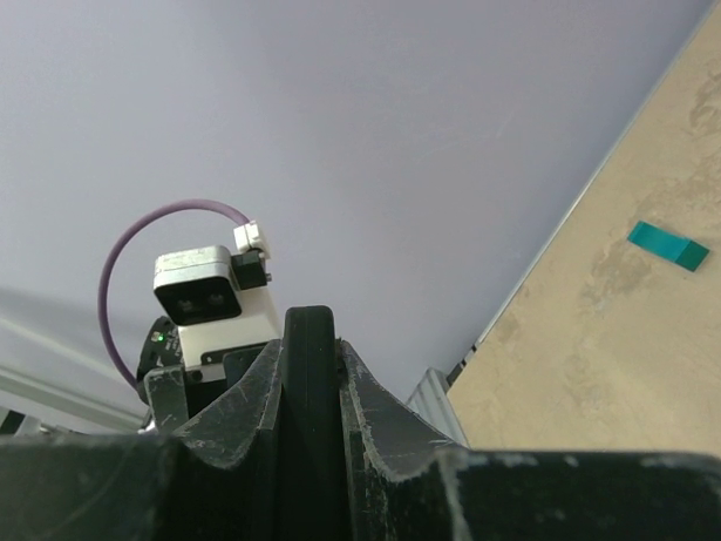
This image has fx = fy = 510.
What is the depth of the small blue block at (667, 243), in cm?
49.7
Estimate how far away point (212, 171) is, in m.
0.748
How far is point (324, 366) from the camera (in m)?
0.118
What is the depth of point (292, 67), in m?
0.674
